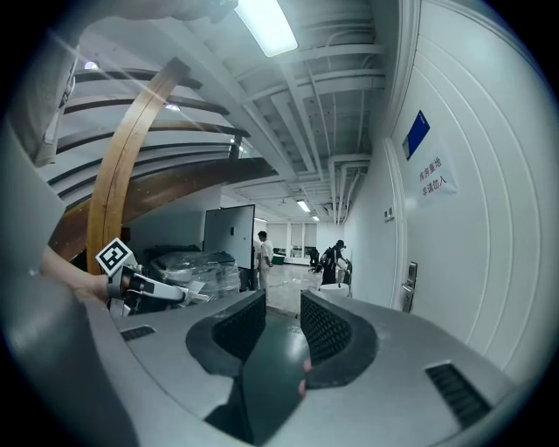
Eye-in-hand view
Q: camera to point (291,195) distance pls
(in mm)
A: 3498 millimetres
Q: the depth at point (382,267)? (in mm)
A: 1029 millimetres
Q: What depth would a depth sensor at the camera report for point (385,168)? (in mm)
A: 896 millimetres
